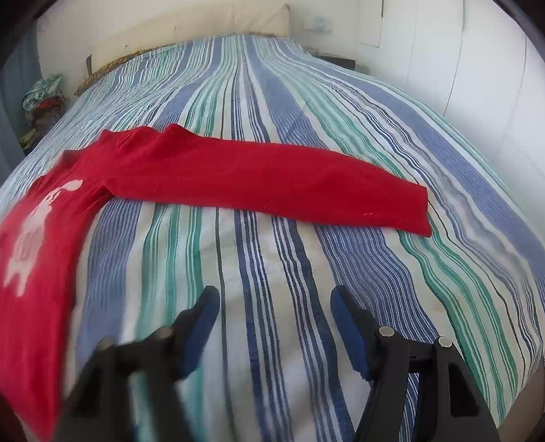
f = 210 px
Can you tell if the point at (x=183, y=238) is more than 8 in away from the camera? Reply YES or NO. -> NO.
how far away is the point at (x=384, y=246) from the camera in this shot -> Approx. 13.0 cm.
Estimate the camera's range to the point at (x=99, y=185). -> Approx. 18.7 cm.
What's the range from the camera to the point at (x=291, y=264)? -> Approx. 12.5 cm.
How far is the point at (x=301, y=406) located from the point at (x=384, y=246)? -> Approx. 11.0 cm.
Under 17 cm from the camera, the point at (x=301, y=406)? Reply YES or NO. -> YES.
